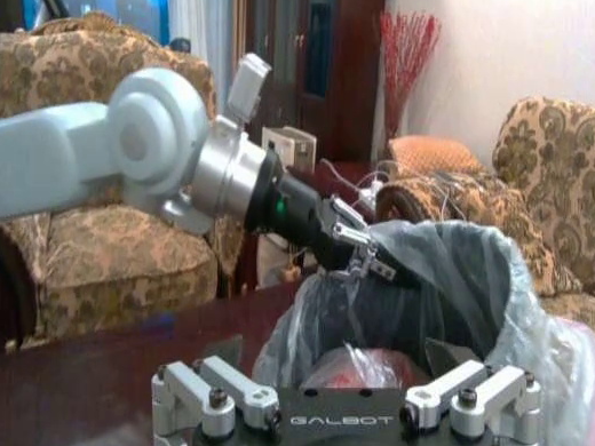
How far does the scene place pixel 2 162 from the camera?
36.0cm

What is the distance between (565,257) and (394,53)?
1393 millimetres

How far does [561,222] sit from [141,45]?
1.91 meters

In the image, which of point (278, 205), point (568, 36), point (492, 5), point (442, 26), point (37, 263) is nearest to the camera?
point (278, 205)

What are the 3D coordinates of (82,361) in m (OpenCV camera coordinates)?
(-0.448, 0.218, 0.790)

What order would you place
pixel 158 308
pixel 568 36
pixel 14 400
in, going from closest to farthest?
pixel 14 400 < pixel 158 308 < pixel 568 36

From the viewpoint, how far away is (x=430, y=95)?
2396mm

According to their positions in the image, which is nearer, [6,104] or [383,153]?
[6,104]

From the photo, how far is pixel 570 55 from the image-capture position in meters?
1.71

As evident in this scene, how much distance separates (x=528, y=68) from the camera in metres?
1.87

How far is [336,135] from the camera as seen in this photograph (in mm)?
2734

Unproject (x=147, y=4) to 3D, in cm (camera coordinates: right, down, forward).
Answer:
(-137.1, -150.3, 344.1)

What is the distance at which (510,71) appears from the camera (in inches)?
76.61

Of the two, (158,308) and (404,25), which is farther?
(404,25)

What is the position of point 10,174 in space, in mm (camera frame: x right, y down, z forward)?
(-273, -35, 362)

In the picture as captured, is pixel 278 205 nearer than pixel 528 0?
Yes

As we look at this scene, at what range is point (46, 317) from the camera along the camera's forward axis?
1.15m

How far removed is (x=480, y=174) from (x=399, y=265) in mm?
1543

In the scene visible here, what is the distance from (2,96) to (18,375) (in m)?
1.07

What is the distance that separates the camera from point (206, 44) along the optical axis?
3688 mm

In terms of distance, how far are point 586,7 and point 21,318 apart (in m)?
2.40

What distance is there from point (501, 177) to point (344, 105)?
128.2cm

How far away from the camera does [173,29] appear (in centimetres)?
353.5
